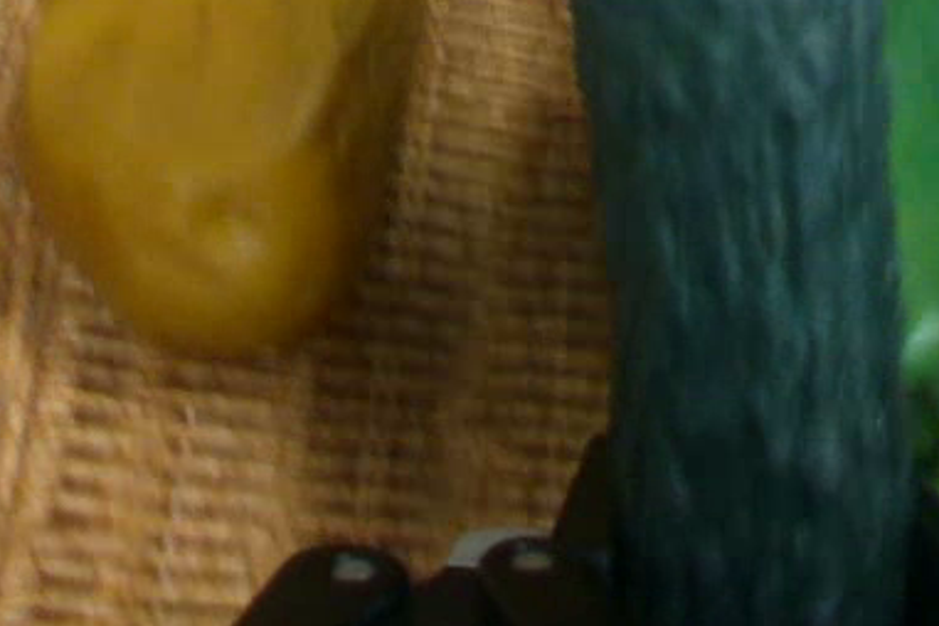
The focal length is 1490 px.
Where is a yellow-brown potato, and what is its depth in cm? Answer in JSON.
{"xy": [230, 72], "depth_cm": 21.1}
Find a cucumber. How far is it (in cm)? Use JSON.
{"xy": [750, 141], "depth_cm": 13.6}
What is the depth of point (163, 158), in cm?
20.8
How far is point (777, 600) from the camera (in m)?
0.143
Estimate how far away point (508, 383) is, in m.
0.245
